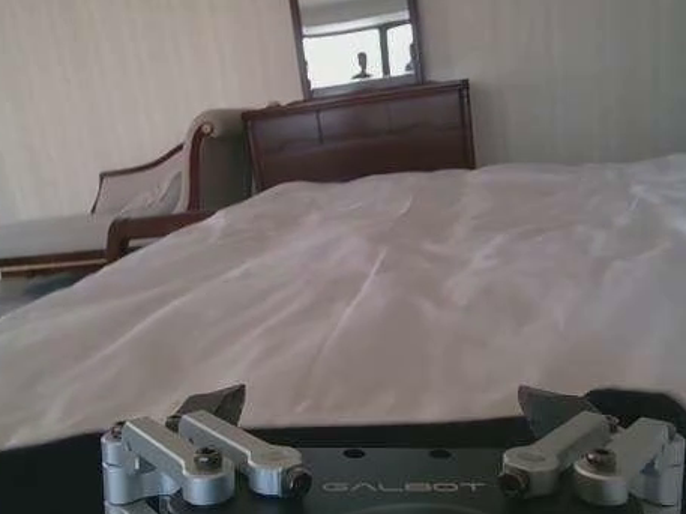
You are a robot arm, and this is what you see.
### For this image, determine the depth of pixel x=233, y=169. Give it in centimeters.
Depth: 324.0 cm.

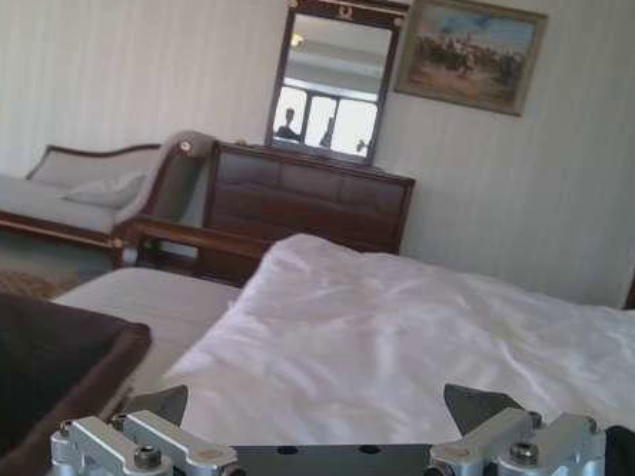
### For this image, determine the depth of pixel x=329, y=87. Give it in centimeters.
Depth: 355.4 cm.

